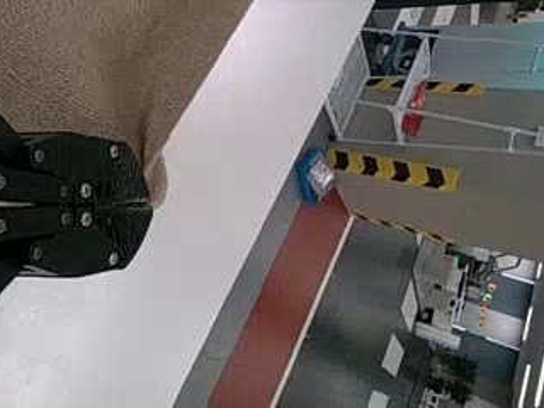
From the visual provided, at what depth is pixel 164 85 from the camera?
267mm

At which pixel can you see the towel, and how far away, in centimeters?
(102, 68), 24.5 centimeters

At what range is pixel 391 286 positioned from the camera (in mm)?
5089

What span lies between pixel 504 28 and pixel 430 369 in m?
13.002

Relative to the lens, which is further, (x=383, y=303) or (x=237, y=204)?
(x=383, y=303)

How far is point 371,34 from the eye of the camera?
8.563 feet

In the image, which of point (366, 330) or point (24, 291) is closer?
point (24, 291)

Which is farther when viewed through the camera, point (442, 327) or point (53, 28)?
point (442, 327)

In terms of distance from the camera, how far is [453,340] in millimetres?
7847

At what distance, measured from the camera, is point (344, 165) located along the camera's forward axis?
2328 mm

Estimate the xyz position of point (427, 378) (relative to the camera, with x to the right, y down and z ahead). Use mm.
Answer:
(5329, 5985, 12576)

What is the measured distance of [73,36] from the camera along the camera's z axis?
22.6 centimetres

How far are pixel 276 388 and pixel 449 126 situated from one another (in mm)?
2083

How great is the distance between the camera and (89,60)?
23.7 centimetres

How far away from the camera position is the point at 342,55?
1.700ft

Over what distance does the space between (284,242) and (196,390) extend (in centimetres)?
92.0

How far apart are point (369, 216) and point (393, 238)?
1979 mm

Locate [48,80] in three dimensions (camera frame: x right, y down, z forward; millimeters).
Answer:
(-135, -74, 221)
